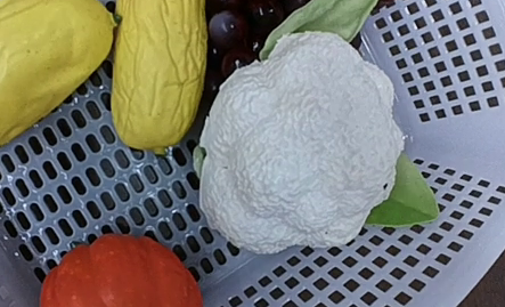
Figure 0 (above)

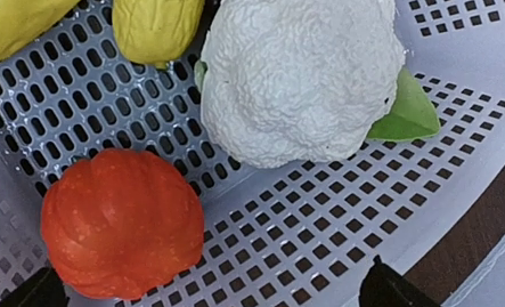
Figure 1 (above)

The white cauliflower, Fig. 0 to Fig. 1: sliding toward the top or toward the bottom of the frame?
toward the top

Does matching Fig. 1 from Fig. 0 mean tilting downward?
yes

